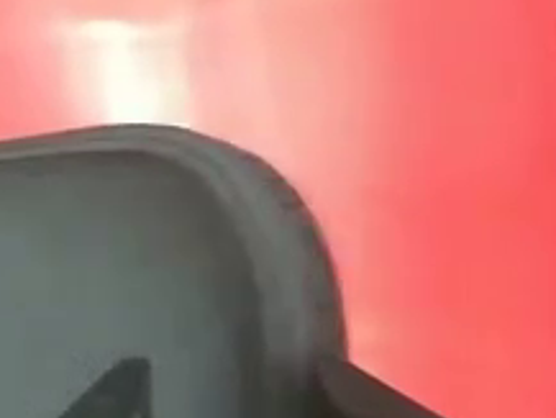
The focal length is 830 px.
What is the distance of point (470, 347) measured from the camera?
27.5 cm

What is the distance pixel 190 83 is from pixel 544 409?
6.06 inches

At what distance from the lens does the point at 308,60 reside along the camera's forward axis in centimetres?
26.1

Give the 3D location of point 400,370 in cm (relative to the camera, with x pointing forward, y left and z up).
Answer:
(26.9, -3.8, -5.1)

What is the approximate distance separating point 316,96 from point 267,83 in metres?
0.016

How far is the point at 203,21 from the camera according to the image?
253 mm

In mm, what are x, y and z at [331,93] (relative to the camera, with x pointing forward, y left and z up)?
(262, -15, 35)

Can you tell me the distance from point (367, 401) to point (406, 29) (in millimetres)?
195

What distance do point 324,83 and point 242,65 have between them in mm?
26

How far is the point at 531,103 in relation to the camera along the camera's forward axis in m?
0.277

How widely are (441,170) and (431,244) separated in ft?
0.077

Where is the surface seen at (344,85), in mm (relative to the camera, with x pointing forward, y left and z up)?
(263, -19, 38)

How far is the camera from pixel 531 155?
0.278 meters

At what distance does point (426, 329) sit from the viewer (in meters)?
0.271

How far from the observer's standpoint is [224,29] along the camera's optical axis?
25.5 cm

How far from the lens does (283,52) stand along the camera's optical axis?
0.259 metres

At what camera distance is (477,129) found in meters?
0.273
